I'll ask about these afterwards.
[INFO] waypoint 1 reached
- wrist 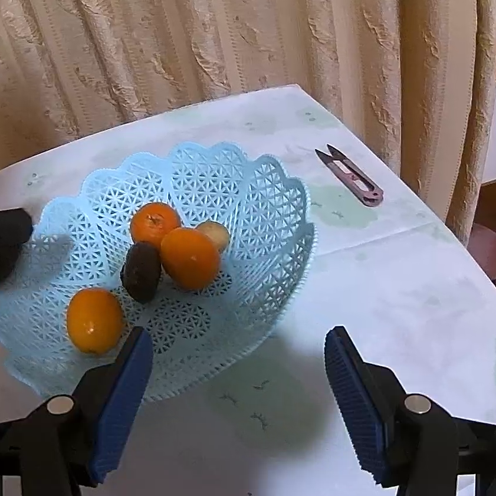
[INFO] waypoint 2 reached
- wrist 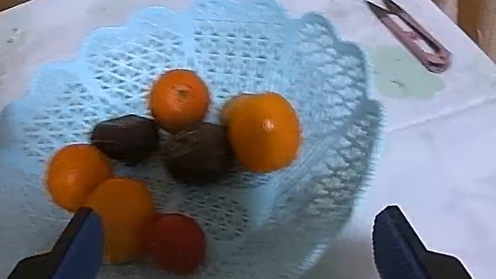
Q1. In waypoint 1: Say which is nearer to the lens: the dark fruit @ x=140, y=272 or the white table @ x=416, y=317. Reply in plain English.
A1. Looking at the dark fruit @ x=140, y=272 and the white table @ x=416, y=317, the camera sits closer to the white table.

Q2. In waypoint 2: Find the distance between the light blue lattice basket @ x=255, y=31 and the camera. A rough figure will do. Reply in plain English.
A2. The scene depth at the light blue lattice basket @ x=255, y=31 is 269 millimetres.

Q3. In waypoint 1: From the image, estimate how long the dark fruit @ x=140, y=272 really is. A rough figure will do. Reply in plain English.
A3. Judging from the image, the dark fruit @ x=140, y=272 is about 38 millimetres long.

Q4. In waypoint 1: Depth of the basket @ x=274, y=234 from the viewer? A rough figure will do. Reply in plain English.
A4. Relative to the camera, the basket @ x=274, y=234 sits at a depth of 233 millimetres.

